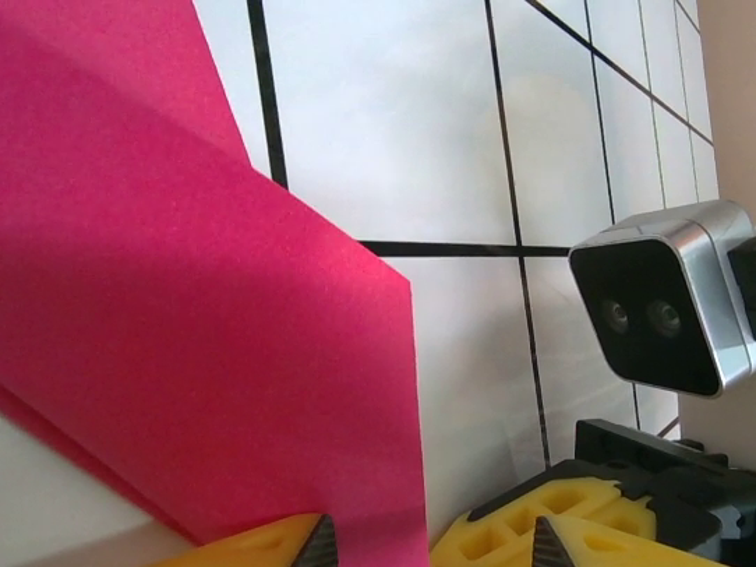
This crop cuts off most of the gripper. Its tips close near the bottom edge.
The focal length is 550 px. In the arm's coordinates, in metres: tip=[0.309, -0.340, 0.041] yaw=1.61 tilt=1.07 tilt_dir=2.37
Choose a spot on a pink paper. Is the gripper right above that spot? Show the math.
Pink paper: pixel (180, 314)
Spot straight below the gripper: (355, 528)
Error right in the picture ≈ -0.036 m
Error up in the picture ≈ 0.035 m
Picture right, in the arm's axes = (cos(yaw), sin(yaw)) = (cos(1.61), sin(1.61)) = (-0.039, 0.999)
Picture up, in the arm's axes = (-sin(yaw), cos(yaw)) = (-0.999, -0.039)
Move = error right × picture right + error up × picture up = -0.036 × (-0.039, 0.999) + 0.035 × (-0.999, -0.039) = (-0.034, -0.037) m
Goal = tip + move = (0.309, -0.340) + (-0.034, -0.037) = (0.275, -0.377) m
Distance to move = √((-0.034)² + (-0.037)²) = 0.050 m
Lined up (within 0.02 m)? 0.050 ≥ 0.02, so no
